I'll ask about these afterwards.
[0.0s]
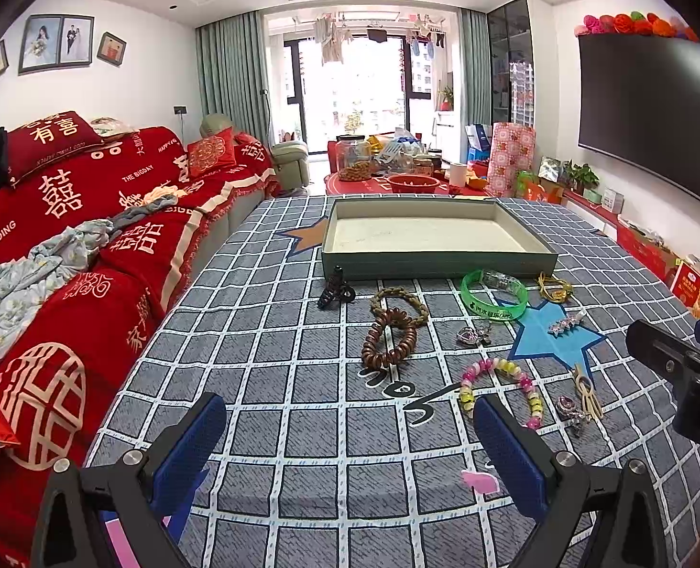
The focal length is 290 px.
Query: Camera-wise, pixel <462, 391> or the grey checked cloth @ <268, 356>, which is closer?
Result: pixel <462, 391>
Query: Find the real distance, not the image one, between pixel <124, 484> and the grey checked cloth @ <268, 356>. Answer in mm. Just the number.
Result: 192
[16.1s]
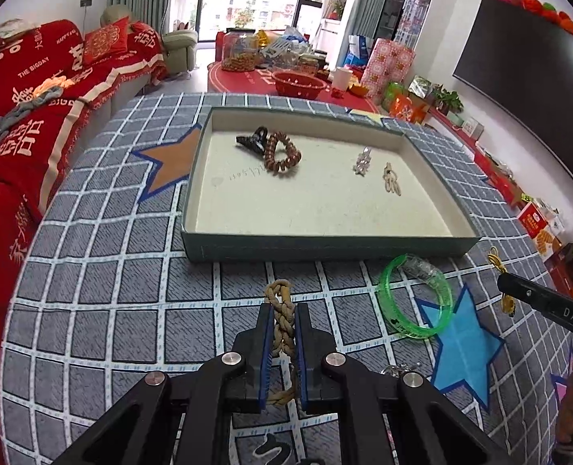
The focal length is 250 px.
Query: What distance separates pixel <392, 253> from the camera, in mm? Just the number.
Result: 200
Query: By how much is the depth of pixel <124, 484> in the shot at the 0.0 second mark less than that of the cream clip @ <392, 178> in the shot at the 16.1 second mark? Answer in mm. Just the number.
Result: 250
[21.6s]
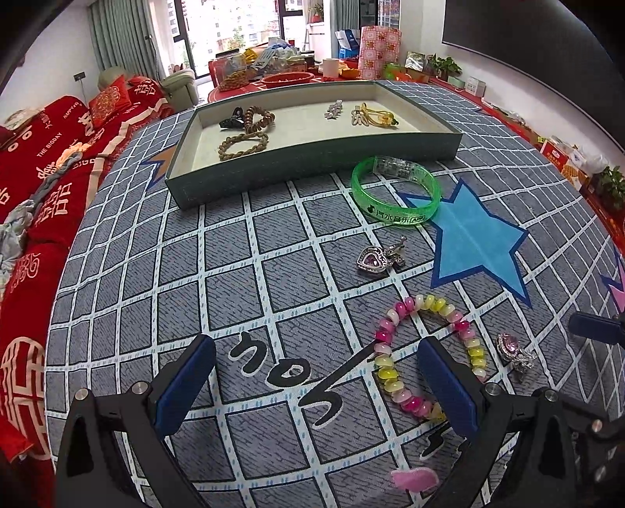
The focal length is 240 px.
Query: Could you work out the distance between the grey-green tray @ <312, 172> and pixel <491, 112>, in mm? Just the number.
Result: 1761
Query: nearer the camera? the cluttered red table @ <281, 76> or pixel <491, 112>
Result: cluttered red table @ <281, 76>
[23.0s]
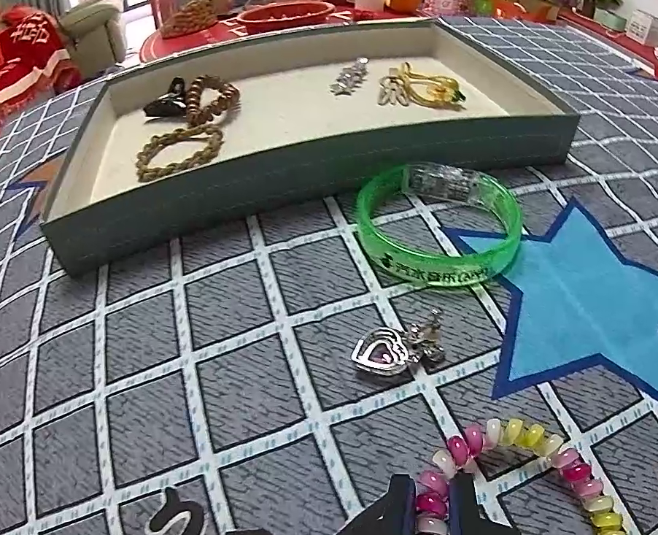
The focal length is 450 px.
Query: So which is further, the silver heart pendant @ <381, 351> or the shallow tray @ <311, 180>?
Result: shallow tray
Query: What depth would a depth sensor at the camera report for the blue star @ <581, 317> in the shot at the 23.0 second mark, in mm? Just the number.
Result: 162
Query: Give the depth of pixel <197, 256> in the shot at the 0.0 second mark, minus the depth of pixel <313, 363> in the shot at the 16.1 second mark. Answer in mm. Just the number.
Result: 1023
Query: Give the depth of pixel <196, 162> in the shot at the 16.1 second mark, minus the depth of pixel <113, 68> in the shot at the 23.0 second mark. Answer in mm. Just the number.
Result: -1979
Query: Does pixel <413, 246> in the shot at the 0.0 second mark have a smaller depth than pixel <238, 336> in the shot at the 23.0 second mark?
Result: No.
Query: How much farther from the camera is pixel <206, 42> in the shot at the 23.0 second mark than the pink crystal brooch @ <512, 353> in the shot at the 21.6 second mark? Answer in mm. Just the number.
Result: 818
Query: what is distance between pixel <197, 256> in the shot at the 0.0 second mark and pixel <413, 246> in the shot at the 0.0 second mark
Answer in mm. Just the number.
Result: 1006
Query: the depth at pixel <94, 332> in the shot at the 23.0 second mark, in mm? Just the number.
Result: 178
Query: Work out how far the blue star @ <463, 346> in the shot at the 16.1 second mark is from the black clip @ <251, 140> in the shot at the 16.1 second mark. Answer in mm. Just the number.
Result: 299
